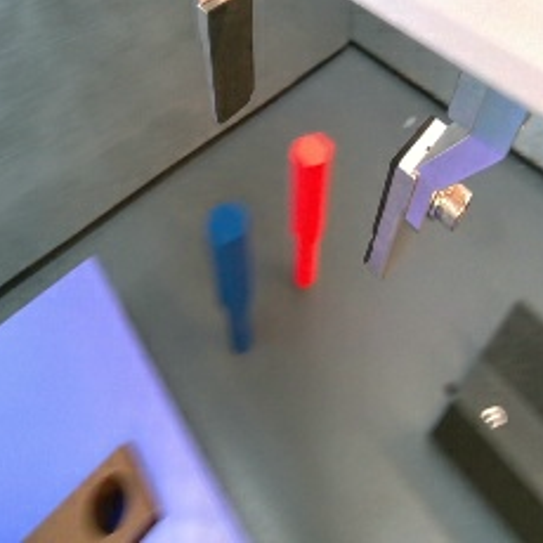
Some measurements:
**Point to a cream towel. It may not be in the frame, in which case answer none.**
none

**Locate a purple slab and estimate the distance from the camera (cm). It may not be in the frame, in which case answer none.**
(76,402), 20 cm

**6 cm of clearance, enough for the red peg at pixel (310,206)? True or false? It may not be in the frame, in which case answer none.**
true

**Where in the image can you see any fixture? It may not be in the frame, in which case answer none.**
(522,423)

